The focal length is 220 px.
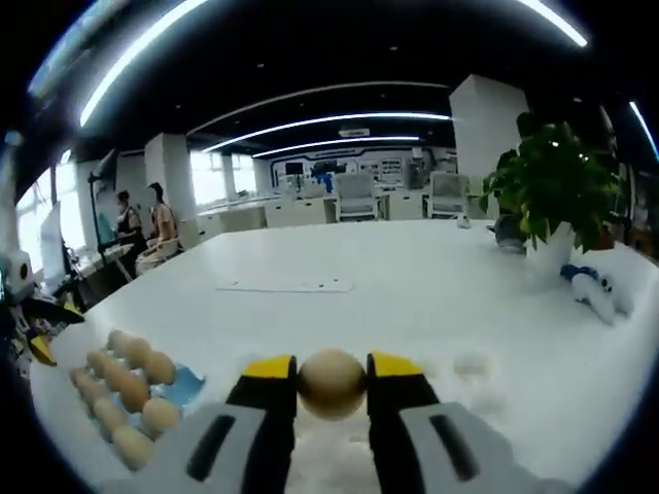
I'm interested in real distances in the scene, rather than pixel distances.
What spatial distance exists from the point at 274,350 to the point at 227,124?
521.2cm

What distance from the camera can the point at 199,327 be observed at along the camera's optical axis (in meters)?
0.30

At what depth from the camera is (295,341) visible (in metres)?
0.27

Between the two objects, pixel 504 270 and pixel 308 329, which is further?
pixel 504 270

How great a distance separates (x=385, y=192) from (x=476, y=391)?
2.55 m

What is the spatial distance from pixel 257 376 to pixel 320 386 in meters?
0.03

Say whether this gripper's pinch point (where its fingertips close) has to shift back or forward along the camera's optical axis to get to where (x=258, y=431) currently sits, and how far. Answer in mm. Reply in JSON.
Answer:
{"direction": "back", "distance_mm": 80}

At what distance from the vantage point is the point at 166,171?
3.04m

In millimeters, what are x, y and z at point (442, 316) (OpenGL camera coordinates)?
(160, -90, -278)

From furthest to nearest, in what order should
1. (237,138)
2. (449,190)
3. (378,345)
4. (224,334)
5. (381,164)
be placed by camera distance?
(381,164) > (237,138) > (449,190) > (224,334) > (378,345)

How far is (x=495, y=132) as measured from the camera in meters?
1.92

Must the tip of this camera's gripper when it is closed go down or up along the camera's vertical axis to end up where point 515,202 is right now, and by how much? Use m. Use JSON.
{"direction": "up", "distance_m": 0.172}

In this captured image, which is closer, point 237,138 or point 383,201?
point 383,201

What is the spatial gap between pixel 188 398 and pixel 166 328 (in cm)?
21.0

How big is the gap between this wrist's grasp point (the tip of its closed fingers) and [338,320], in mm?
182

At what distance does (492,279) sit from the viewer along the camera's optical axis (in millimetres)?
345

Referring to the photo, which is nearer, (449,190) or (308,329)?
(308,329)

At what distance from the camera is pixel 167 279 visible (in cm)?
51.3

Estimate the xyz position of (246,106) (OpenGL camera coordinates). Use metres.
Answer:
(-1.601, 2.769, -3.117)

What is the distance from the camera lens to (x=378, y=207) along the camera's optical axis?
253.3cm

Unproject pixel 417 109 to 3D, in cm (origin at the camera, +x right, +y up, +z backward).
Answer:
(192.0, 327.4, -380.5)

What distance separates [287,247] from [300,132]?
18.981ft

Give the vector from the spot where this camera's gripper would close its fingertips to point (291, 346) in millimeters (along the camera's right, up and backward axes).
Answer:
(-64, -64, -132)

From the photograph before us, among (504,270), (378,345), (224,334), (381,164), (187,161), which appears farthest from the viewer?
(381,164)

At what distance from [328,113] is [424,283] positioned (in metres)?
4.87

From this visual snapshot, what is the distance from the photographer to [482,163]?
2.25m

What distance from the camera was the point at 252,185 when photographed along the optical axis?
5810 mm
